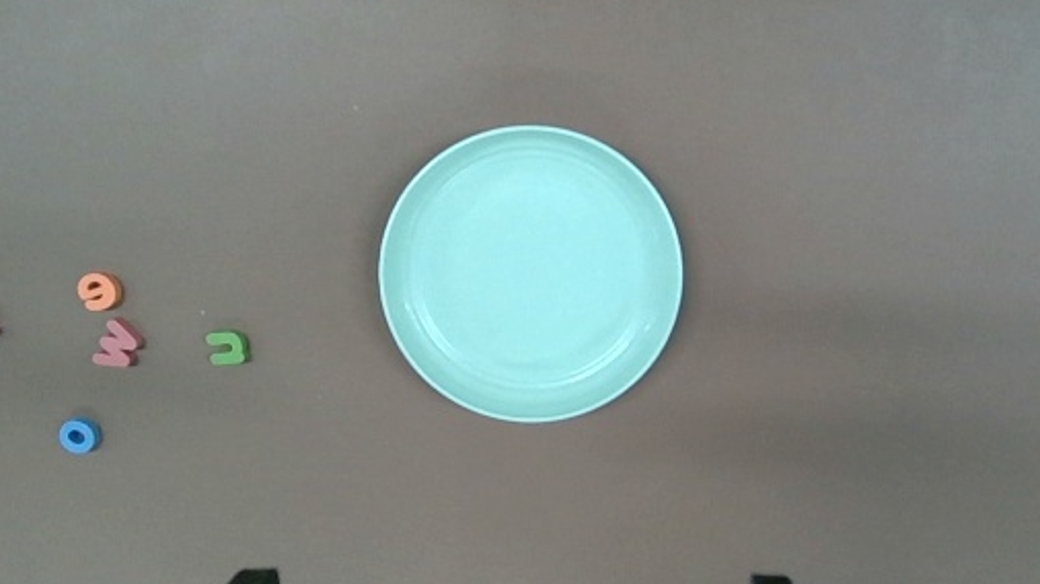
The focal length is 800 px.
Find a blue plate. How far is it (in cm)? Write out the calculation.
Pixel: (531, 270)
Edges: (381, 273), (681, 273)
Size in pixels = 681 - 381 = 300 px
Actual size ≈ 19.8 cm
Depth = focal length · actual size / size in pixels = 800 · 19.8 / 300 = 52.8 cm
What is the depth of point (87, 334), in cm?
55.4
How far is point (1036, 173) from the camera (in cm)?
53.5
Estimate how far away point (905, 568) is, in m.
0.601
